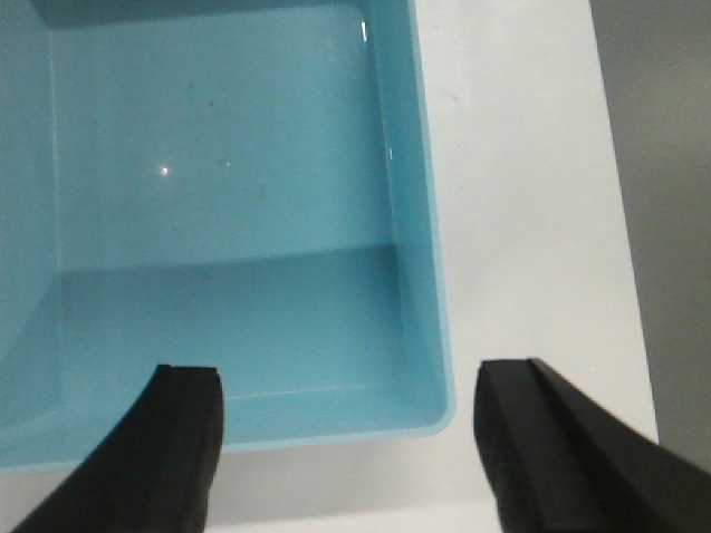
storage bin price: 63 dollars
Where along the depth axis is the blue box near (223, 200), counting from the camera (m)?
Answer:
About 0.347 m
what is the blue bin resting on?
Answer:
the blue bin is on a white surface.
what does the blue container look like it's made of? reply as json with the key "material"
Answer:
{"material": "plastic"}
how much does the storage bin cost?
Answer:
63 dollars
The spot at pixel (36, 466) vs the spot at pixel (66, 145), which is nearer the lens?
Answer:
The spot at pixel (36, 466)
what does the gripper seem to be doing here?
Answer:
hovering over an empty bin
